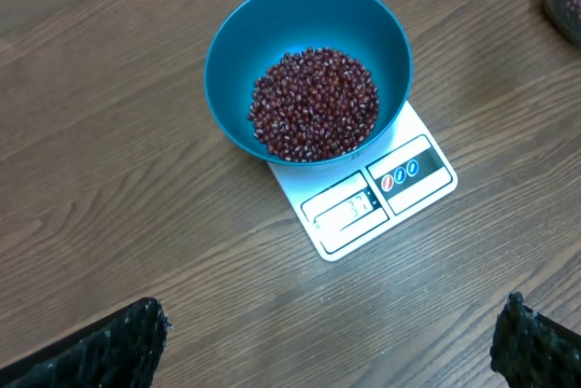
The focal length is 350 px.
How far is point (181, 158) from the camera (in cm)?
37.7
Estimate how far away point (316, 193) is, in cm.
33.7
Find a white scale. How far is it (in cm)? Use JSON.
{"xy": [353, 197], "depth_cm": 33.5}
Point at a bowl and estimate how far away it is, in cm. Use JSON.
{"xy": [270, 27], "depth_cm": 32.4}
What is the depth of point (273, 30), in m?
0.328
